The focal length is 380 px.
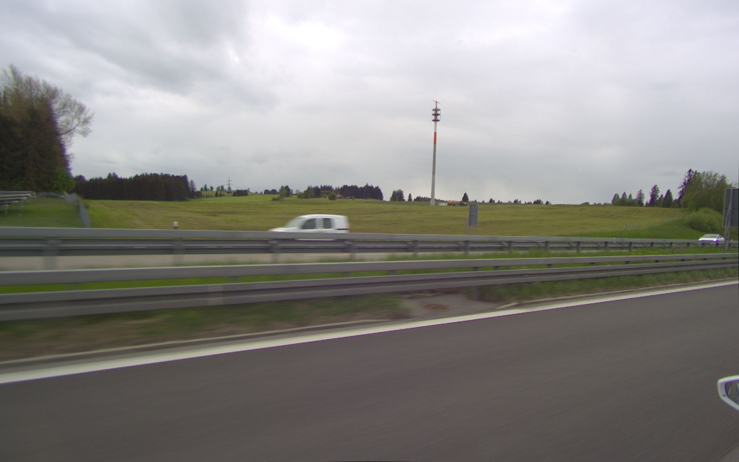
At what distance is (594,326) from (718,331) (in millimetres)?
1913

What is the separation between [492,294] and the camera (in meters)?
8.61

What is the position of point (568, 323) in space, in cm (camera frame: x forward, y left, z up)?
(671, -347, -152)

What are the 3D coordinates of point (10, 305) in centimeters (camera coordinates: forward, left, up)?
(445, 426, -81)

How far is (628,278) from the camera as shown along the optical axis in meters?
11.4

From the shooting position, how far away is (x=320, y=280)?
6.35m

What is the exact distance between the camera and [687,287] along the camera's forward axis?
38.8ft

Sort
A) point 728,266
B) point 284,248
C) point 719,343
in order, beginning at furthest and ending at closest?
point 728,266
point 284,248
point 719,343

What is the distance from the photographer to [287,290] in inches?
243

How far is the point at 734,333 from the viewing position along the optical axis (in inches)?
241

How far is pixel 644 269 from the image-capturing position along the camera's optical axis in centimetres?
1202

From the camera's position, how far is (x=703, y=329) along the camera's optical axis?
6.38m

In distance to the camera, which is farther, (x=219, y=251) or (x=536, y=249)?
(x=536, y=249)

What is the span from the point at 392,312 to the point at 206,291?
311 cm

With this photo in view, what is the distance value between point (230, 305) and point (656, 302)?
9512 mm

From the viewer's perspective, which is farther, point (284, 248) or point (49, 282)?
point (284, 248)

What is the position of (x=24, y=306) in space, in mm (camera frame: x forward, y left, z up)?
(4530, 4152, -833)

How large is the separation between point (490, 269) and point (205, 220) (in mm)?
52322

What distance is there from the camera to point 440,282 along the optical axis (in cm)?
770

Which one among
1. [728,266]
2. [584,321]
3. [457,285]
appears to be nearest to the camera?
[584,321]

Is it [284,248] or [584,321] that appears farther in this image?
[284,248]

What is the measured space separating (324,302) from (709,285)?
13.3m

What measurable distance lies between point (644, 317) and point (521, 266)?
3077 millimetres
